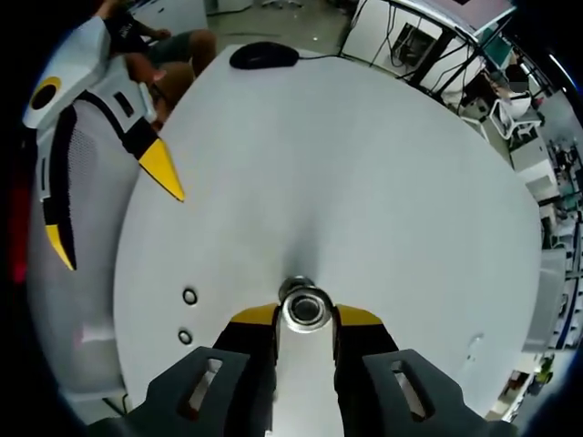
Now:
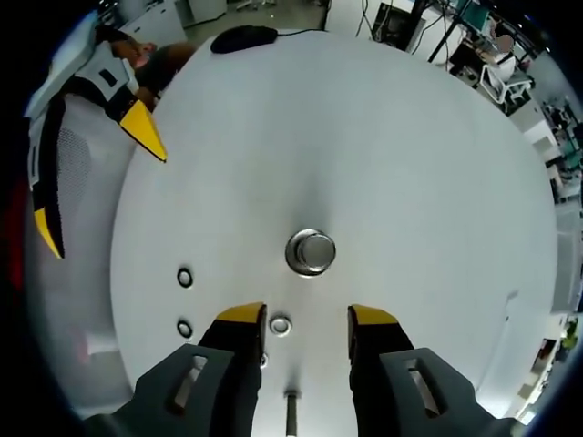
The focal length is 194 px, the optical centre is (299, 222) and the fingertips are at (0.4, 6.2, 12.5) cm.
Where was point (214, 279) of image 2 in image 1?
[215, 301]
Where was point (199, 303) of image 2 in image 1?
[200, 318]
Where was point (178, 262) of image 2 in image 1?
[184, 284]
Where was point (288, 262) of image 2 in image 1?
[280, 299]
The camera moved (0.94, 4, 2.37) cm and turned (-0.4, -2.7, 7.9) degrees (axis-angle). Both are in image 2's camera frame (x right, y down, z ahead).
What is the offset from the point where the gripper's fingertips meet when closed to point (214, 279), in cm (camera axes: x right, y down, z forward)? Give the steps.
In image 1: (215, 301)
Lens distortion: too large to triangulate
Depth by eye ~ 15.0 cm
Right of the camera ~ -7.3 cm
Down from the camera ~ 5.0 cm
From the fingertips = (right, down, depth) - fingertips = (-7.3, 5.0, 15.0) - (0.4, 6.2, 12.5) = (-7.7, -1.2, 2.5) cm
Would closing now pinch that exact spot? no
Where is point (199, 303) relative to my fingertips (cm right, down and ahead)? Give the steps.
In image 1: (200, 318)
Lens distortion: large, but it mostly cancels out here
Without the rotation = (200, 318) rotated by (0.4, 2.7, -7.9) degrees = (225, 326)
Parallax in x = 225 - 199 = 26 px
Pixels from centre = 225 - 299 = -74 px
Depth = (focal length * move right - pixels from centre * move ahead) / parallax = (194 * 0.94 - (-74) * 2.37) / 26 = (182.36 - (-175.38)) / 26 = 357.74 / 26 = 13.8 cm
Right of the camera ~ -8.6 cm
Down from the camera ~ 7.0 cm
From the fingertips = (right, down, depth) - fingertips = (-8.6, 7.0, 13.8) - (0.4, 6.2, 12.5) = (-9.0, 0.8, 1.3) cm
Would closing now pinch that exact spot? no
